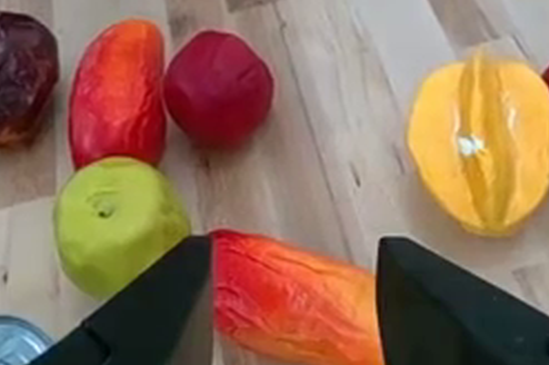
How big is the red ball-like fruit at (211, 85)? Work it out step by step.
Actual size: about 6.2 cm
Endpoints: (178, 52), (254, 127)
Size in pixels = sqrt((254 - 178)^2 + (127 - 52)^2) = 107 px
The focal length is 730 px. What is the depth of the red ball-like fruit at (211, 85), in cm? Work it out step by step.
Distance = focal length * actual size / size in pixels = 730 * 6.2 / 107 = 42.3 cm
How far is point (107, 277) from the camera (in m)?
0.360
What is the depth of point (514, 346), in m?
0.070
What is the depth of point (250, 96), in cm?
41.6
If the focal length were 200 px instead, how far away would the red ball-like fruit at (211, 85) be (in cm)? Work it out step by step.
Distance = focal length * actual size / size in pixels = 200 * 6.2 / 107 = 11.6 cm
